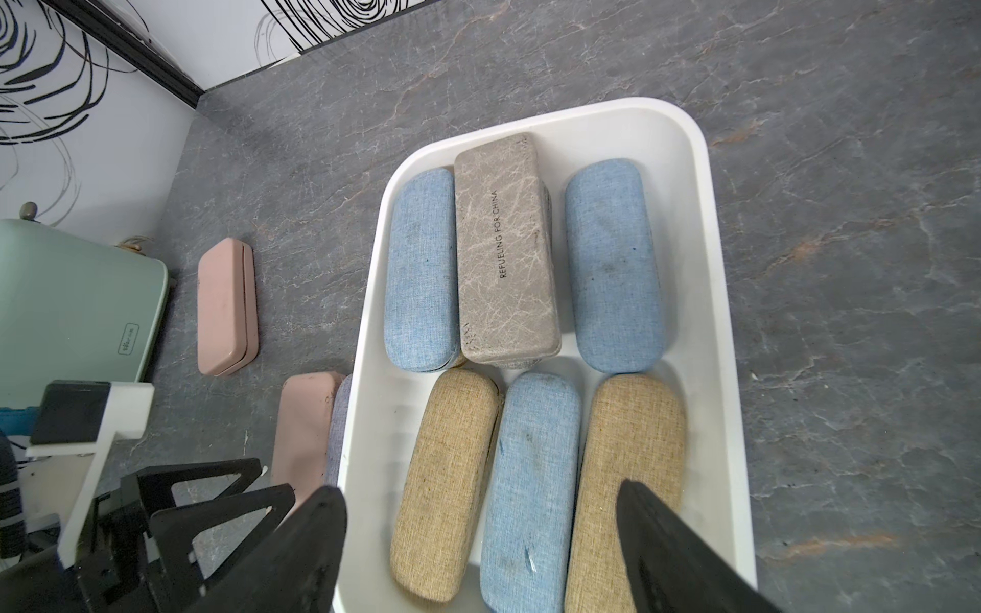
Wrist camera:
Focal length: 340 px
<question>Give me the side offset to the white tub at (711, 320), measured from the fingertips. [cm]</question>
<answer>right by 12.7</answer>
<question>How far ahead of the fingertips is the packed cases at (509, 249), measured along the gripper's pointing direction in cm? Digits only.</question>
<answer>17.3</answer>
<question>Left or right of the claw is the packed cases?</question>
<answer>right</answer>
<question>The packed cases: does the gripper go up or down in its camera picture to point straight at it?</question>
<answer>up</answer>
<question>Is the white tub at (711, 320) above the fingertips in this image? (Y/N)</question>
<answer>Y</answer>
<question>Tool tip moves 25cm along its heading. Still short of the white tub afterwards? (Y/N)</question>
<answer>N</answer>
